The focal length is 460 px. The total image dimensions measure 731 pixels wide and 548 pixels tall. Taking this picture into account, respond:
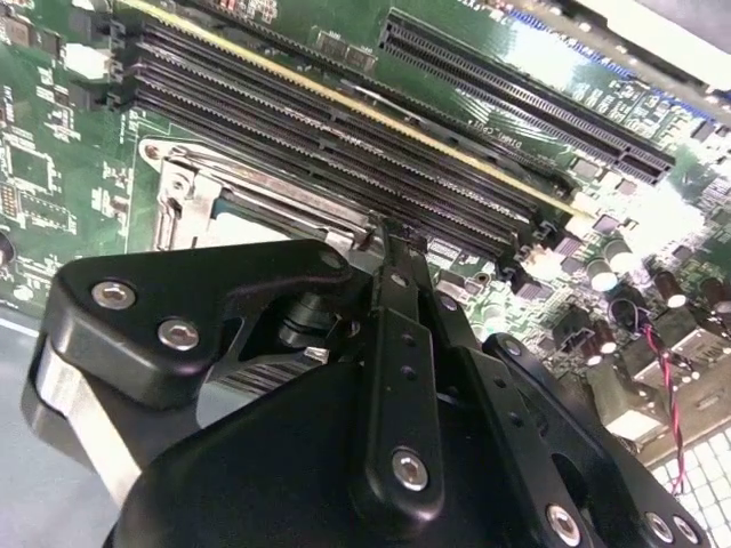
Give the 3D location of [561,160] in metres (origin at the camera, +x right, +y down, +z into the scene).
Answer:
(0.061, -0.034, 0.139)

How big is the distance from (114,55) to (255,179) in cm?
5.3

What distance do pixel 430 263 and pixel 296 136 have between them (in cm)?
6.6

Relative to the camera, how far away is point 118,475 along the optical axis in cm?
6.3

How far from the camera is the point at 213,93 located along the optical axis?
0.453ft

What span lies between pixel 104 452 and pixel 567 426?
0.088m

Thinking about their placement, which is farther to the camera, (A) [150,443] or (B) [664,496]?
(B) [664,496]

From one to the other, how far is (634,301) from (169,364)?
6.05 inches

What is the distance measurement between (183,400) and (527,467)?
5.5cm

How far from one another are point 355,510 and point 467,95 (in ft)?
0.373

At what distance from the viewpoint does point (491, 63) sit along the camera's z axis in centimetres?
12.4

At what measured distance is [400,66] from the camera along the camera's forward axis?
0.422ft

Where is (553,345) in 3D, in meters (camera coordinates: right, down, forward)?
(0.078, 0.030, 0.185)

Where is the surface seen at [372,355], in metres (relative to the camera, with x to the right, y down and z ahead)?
(0.002, 0.015, 0.083)

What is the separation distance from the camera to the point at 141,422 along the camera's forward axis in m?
0.065

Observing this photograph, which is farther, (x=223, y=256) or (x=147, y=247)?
(x=147, y=247)

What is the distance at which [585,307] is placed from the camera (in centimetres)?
17.2

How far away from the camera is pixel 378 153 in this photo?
14.3 cm

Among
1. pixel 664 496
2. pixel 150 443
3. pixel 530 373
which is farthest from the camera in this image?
pixel 530 373

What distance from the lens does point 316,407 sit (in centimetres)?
7.4

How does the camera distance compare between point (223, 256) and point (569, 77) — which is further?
point (569, 77)

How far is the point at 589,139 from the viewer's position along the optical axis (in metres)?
0.125

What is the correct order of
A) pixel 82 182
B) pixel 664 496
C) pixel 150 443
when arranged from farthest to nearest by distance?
pixel 82 182 > pixel 664 496 > pixel 150 443
